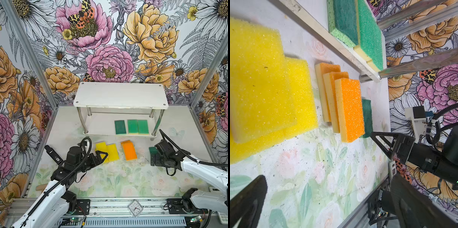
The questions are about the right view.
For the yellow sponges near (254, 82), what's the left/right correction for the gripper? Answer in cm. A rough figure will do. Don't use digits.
Left eight centimetres
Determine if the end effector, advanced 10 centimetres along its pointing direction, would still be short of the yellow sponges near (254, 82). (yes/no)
No
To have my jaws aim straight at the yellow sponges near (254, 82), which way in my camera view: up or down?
Up
